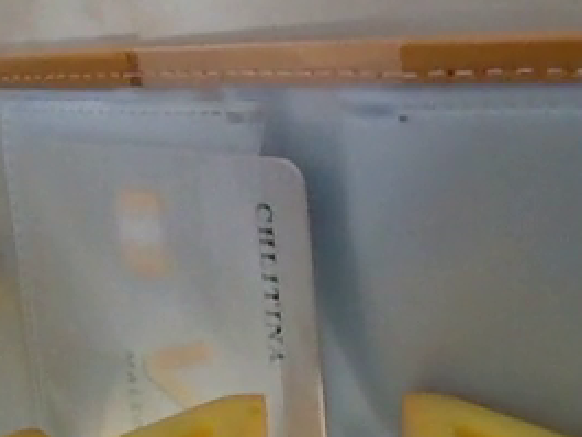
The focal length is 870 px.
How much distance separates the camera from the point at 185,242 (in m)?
0.114

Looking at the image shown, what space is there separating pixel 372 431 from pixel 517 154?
1.56 inches

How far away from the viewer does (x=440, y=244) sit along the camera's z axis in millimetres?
90

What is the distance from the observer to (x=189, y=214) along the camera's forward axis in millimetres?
112

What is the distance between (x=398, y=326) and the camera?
0.318 ft

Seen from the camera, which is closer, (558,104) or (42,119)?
(558,104)

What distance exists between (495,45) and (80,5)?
65 millimetres

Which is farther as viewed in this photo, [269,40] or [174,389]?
[174,389]

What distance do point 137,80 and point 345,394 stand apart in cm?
4.9

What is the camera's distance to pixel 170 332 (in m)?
0.121

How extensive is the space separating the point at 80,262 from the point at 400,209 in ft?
0.189

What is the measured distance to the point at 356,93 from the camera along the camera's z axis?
0.301 ft

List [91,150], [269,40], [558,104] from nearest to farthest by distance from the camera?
1. [558,104]
2. [269,40]
3. [91,150]

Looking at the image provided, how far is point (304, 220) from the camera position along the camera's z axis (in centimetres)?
10.0

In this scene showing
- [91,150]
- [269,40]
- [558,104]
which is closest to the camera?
[558,104]

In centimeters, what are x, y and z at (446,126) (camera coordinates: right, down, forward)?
(1.6, -0.9, 8.5)

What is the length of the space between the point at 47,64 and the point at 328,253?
56mm

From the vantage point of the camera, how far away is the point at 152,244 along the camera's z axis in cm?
11.8

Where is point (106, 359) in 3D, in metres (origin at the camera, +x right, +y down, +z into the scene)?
(-0.027, 0.020, 0.133)

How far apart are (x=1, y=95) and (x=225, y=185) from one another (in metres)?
0.047

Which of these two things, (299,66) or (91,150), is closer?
(299,66)

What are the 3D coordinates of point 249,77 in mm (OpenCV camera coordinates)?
(-5, -17, 103)

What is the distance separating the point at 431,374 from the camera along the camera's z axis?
0.096 m
